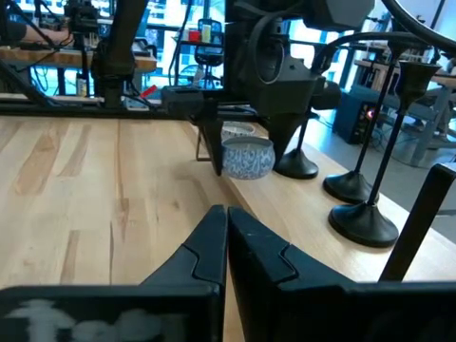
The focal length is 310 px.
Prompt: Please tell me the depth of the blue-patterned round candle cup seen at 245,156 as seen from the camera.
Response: The blue-patterned round candle cup seen at 245,156 sits about 32 centimeters away.

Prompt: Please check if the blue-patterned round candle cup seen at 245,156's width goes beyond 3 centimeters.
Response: Yes

